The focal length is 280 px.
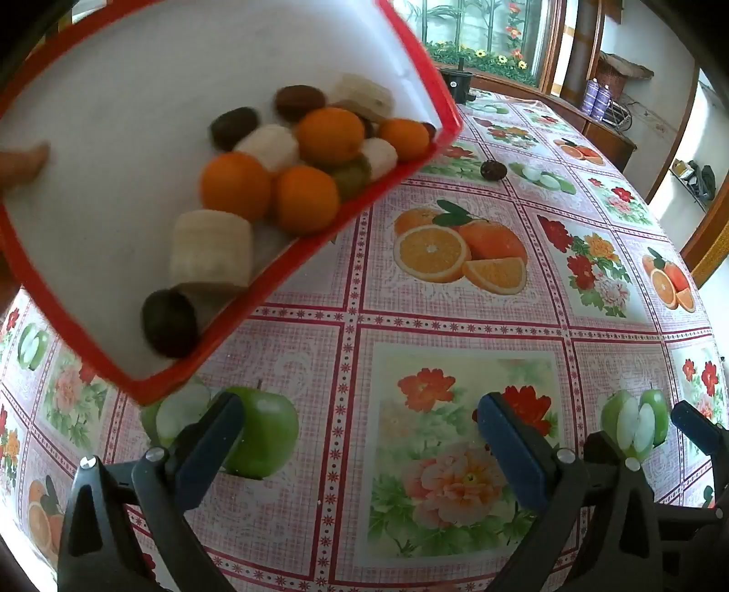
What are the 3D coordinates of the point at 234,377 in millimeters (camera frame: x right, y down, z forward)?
(-57, 29, 117)

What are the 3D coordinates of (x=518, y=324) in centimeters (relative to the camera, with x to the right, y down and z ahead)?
(8.4, 0.6, 13.2)

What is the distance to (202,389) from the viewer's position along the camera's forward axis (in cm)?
11.3

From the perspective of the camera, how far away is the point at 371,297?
140mm

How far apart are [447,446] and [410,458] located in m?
0.02

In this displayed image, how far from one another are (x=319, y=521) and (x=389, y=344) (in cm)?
8.3

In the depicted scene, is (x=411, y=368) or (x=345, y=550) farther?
(x=411, y=368)

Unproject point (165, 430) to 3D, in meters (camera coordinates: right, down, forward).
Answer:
(-0.092, 0.056, 0.100)

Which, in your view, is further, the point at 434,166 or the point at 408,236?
the point at 434,166

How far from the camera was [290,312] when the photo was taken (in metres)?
0.14

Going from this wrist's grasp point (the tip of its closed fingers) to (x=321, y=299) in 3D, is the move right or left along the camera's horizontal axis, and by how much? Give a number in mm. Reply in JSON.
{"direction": "left", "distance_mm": 19}

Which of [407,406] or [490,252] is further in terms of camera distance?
[490,252]

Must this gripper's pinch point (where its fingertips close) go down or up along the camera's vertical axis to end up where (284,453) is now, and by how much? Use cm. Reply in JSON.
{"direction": "down", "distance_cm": 2.2}

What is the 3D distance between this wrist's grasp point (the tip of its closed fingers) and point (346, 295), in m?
0.04

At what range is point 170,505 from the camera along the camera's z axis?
0.04 metres

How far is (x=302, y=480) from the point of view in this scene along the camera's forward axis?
0.09 metres

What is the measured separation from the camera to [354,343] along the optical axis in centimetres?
12.7

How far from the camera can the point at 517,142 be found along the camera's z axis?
26.7cm

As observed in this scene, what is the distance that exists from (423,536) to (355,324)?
0.10 m

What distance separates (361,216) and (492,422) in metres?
0.14

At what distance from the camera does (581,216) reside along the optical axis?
0.19 m

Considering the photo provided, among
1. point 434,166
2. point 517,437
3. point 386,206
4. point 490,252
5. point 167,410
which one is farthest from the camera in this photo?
point 434,166

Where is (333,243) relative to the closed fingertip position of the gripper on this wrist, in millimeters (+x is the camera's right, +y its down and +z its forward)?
(-15, -75, 29)

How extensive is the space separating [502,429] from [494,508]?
0.131 feet

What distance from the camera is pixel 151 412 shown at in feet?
0.34

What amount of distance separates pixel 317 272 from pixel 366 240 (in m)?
0.04

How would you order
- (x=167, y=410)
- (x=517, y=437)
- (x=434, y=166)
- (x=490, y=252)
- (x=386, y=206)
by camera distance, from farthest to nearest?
(x=434, y=166)
(x=386, y=206)
(x=490, y=252)
(x=167, y=410)
(x=517, y=437)
